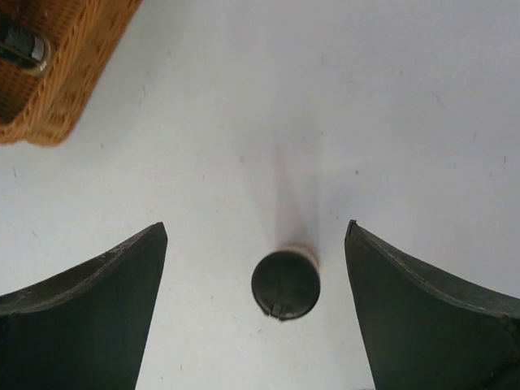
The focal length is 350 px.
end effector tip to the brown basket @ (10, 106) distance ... 351 mm
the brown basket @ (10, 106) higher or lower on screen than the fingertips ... higher
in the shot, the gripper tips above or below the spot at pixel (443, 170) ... below
